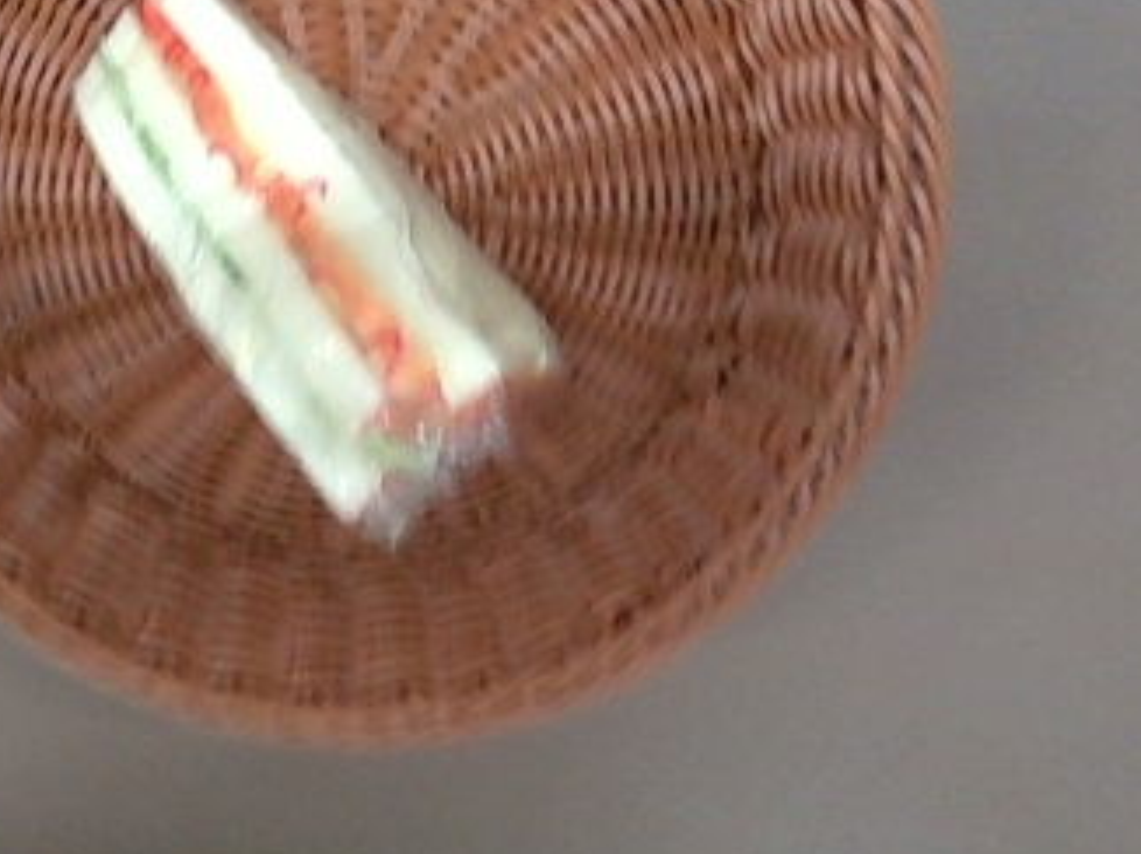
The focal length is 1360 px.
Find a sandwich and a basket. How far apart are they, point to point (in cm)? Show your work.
Sandwich: at (295, 285), depth ~ 29.0 cm
Basket: at (747, 495), depth ~ 36.8 cm
Difference across the image ~ 12.5 cm
Depth difference = 36.8 - 29.0 = 7.8 cm
Total distance = sqrt(difference across the image**2 + depth difference**2) = sqrt(12.5**2 + 7.8**2) = 14.7 cm
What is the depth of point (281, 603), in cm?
40.3
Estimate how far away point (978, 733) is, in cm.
44.6
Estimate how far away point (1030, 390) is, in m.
0.41
